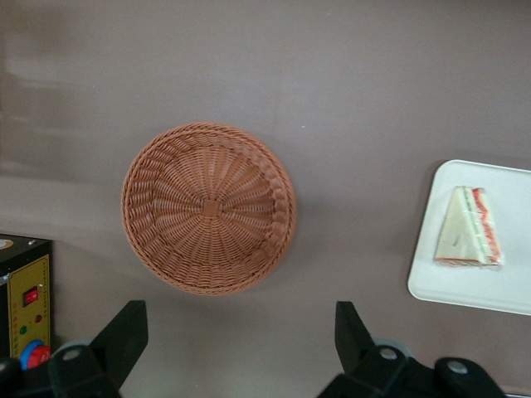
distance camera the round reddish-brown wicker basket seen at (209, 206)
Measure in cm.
about 57.3 centimetres
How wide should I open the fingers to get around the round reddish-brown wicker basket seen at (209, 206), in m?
about 0.288 metres
